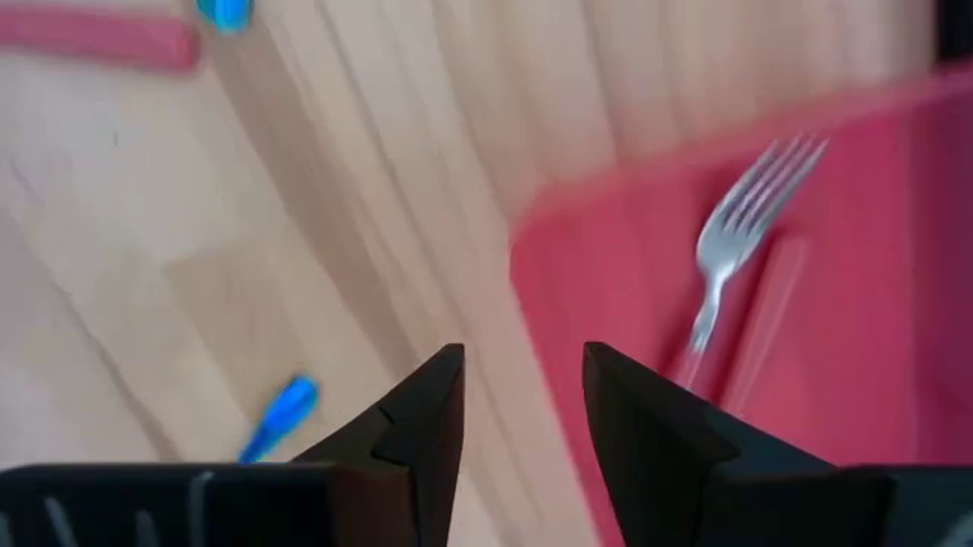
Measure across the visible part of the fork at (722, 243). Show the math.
Real size ≈ 2.5 cm
Opposite edges: (701, 232), (749, 259)
Size in pixels = √((749 − 701)² + (259 − 232)²) = 55 px
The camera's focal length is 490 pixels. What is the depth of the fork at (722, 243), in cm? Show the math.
Distance from the camera = focal length × real size ÷ size in pixels = 490 × 2.5 ÷ 55 = 22.3 cm
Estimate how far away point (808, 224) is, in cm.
21.7
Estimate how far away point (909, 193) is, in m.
0.212
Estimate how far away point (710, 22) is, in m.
0.191
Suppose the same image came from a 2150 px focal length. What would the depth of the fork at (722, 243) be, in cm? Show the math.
Distance from the camera = focal length × real size ÷ size in pixels = 2150 × 2.5 ÷ 55 = 97.7 cm
